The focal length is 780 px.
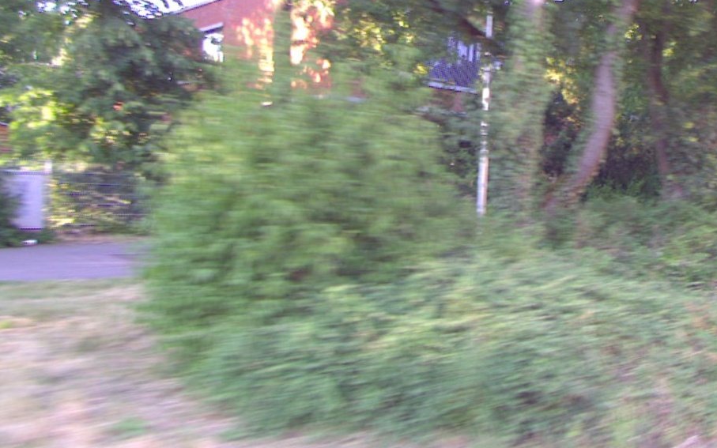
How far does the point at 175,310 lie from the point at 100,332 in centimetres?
127

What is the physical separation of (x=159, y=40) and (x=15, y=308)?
437 inches

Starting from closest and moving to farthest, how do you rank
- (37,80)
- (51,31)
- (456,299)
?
(456,299) < (37,80) < (51,31)

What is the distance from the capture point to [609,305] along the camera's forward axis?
5.16 metres

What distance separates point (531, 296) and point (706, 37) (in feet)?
19.8

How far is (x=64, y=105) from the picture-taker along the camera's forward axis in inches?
664

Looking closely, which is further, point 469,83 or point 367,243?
point 469,83

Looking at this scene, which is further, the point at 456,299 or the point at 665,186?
the point at 665,186

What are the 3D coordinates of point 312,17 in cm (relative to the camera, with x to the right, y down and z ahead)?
(-32, -143, 567)

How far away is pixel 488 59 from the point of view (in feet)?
30.2

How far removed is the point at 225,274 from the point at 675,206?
270 inches

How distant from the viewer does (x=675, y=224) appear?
30.3 feet

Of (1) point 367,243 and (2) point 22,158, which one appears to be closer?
(1) point 367,243

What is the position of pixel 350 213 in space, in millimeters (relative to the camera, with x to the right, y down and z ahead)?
(-49, -73, 5610)

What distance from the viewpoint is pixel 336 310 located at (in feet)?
16.3

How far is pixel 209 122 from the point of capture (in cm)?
536

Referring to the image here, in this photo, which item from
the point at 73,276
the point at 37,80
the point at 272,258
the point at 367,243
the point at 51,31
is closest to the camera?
the point at 272,258

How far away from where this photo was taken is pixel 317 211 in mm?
5297

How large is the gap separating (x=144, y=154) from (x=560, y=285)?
3254 mm

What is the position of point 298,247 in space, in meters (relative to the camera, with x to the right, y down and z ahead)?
(-0.38, 0.15, 5.15)

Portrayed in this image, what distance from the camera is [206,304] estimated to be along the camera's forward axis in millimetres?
5372

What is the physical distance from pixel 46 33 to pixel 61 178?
11.5 feet

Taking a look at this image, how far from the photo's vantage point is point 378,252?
18.1ft
